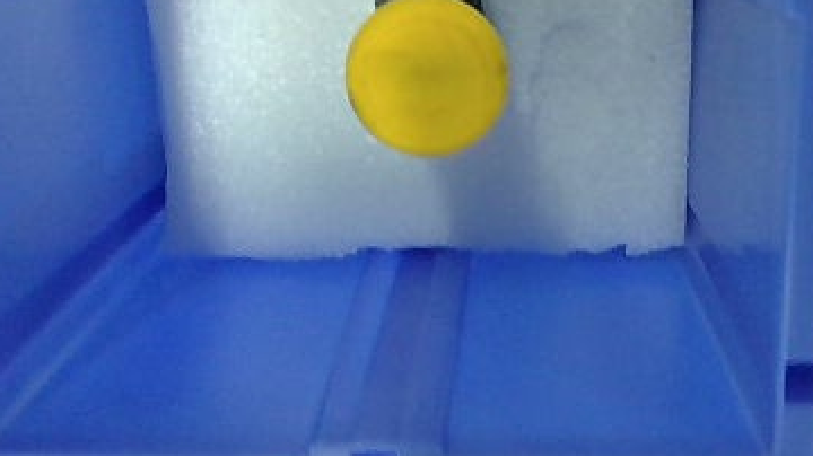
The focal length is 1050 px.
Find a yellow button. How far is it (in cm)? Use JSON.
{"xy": [427, 59], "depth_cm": 24.8}
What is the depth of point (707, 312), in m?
0.30
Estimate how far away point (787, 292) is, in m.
0.23
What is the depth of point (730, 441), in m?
0.24
